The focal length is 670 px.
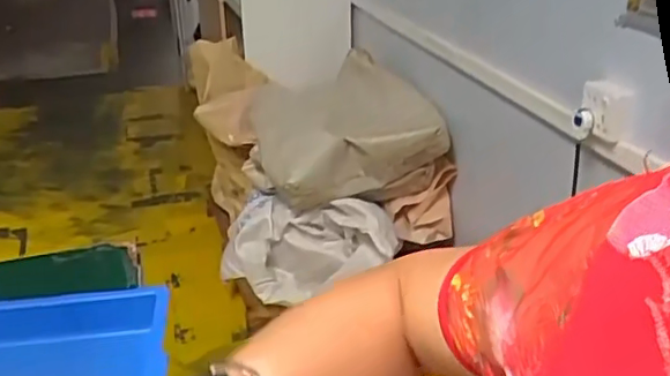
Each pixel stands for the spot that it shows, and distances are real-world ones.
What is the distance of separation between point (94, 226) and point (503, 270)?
96.82 inches

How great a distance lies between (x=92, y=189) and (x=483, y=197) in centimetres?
168.3

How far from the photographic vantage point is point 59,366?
691 mm

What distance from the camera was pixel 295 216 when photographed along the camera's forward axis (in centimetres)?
185.2

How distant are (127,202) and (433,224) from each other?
1.43m

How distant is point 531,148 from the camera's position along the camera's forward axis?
6.356 feet

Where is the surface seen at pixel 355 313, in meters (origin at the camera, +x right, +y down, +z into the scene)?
(0.012, 0.074, 0.397)

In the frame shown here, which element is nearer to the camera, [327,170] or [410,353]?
[410,353]

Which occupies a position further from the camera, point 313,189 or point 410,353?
point 313,189

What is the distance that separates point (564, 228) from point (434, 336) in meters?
0.14

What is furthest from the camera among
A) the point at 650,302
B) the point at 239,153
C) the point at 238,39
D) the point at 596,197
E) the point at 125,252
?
the point at 238,39

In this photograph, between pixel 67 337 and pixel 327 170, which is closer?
pixel 67 337

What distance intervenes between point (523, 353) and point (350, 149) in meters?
1.51

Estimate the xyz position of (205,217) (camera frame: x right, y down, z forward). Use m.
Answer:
(-0.512, 0.116, 2.655)

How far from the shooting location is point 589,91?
1.19m

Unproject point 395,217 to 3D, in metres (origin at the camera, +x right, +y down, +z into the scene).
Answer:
(0.172, 0.084, 1.914)

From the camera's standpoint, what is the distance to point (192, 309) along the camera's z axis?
6.793ft

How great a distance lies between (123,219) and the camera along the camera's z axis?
8.672ft

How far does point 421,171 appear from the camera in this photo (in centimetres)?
185.7

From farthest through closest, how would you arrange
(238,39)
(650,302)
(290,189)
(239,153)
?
(238,39) > (239,153) > (290,189) > (650,302)

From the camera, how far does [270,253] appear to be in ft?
6.14

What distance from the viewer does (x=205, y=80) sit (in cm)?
252.4

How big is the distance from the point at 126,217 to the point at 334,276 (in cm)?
116.2
